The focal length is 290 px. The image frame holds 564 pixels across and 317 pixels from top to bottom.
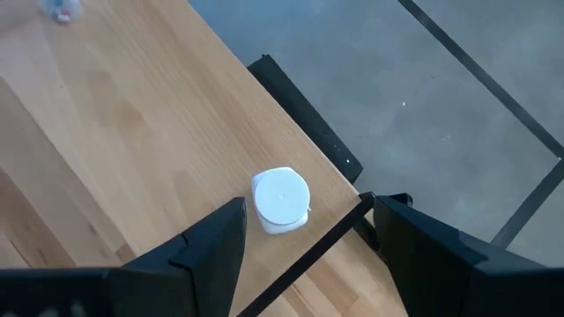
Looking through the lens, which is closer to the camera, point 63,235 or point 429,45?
point 63,235

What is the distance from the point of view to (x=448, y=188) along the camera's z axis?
55.72 inches

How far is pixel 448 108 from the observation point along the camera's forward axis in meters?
1.51

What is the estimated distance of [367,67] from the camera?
1.50 meters

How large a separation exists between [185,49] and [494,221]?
164.5 centimetres

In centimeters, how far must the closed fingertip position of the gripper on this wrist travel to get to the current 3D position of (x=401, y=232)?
3.4

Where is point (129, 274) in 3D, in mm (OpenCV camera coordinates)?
(-22, 16, 40)

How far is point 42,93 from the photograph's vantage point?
279 millimetres

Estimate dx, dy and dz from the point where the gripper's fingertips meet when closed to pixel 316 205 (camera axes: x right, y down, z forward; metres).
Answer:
(0.018, 0.027, 0.175)

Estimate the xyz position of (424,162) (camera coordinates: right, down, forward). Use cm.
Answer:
(68.2, 1.4, 142.8)

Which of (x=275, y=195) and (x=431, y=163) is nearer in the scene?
(x=275, y=195)

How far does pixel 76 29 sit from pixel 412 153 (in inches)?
55.75

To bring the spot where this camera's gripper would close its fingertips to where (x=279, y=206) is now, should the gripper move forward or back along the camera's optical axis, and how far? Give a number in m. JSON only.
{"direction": "forward", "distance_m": 0.090}

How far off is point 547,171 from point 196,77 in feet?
6.31

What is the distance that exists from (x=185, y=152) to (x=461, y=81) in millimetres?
1714

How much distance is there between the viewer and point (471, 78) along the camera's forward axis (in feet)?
5.18

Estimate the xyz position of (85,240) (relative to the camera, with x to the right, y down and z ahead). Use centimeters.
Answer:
(-27.9, 11.2, 38.8)

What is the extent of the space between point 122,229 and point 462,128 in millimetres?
1657

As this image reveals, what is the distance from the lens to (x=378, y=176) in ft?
4.52

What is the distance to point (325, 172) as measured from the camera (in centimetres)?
29.3

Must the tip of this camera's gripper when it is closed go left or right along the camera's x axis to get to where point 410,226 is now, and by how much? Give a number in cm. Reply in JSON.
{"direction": "right", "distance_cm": 2.4}

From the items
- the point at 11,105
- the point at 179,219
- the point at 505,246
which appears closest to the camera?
the point at 179,219

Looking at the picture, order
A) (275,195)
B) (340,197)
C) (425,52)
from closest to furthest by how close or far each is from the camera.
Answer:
(275,195), (340,197), (425,52)

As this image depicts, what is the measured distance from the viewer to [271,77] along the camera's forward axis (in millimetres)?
998

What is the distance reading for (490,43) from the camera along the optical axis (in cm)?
165.0

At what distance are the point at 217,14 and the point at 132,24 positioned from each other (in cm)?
129.2
